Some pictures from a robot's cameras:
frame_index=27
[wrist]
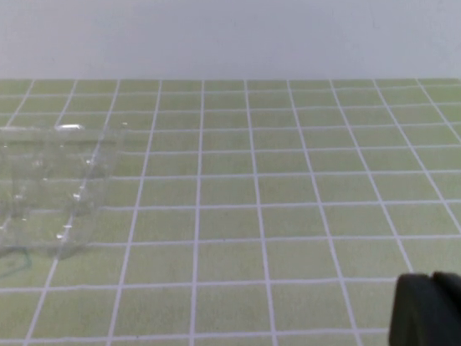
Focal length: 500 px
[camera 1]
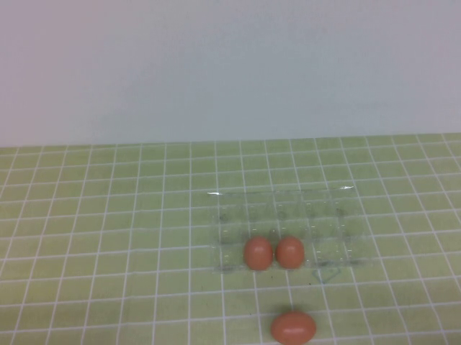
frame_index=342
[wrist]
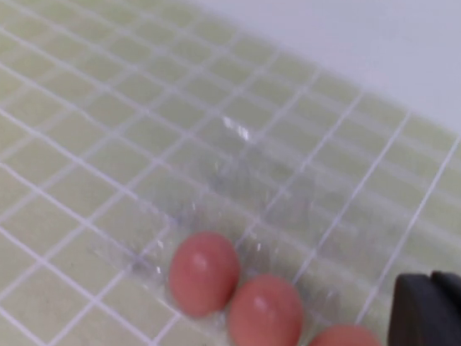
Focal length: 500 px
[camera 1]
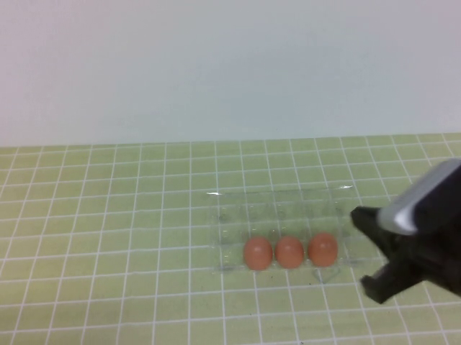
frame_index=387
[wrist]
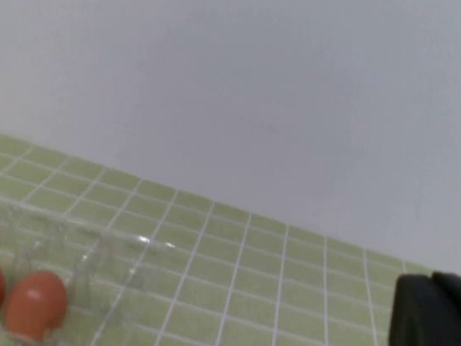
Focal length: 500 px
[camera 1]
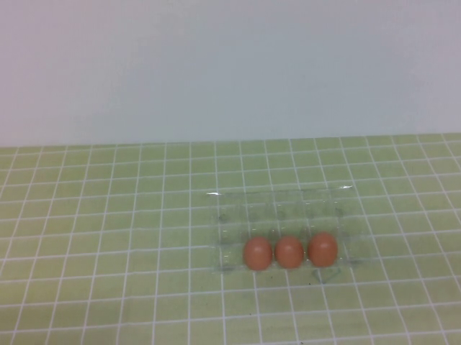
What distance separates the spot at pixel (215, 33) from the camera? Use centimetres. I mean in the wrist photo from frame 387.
Somewhere near 53.3 cm.
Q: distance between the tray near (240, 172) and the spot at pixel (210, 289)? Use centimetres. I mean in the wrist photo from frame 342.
Estimated: 14.0 cm.
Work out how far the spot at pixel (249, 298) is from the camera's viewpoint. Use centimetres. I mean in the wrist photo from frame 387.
Its depth is about 49.1 cm.
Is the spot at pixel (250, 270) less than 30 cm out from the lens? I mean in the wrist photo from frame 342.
No.
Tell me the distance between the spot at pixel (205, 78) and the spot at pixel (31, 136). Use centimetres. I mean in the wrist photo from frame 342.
Straight line: 16.5 cm.
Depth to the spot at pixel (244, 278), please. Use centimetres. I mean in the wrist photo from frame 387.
Its depth is about 51.6 cm.
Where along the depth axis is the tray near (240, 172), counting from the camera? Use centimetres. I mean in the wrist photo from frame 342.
That's 41.2 cm.
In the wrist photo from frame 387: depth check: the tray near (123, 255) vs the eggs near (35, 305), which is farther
The tray is deeper.
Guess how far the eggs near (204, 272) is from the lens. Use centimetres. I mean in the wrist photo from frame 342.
Approximately 29.0 cm.
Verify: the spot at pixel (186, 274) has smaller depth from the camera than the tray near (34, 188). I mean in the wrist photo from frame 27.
Yes.
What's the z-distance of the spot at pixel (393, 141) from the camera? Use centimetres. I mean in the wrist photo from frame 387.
About 55.2 cm from the camera.
